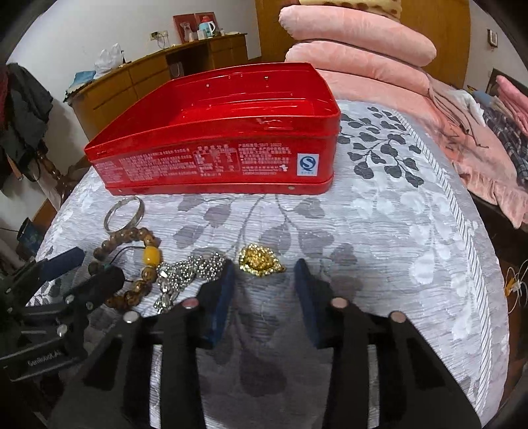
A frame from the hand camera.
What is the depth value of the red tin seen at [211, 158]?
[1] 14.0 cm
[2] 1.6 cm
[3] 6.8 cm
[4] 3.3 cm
1
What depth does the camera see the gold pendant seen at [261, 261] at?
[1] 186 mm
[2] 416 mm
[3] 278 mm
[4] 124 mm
4
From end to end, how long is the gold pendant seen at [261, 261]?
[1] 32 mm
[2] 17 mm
1
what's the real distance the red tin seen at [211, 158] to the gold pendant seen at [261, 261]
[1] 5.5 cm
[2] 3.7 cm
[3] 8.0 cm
3
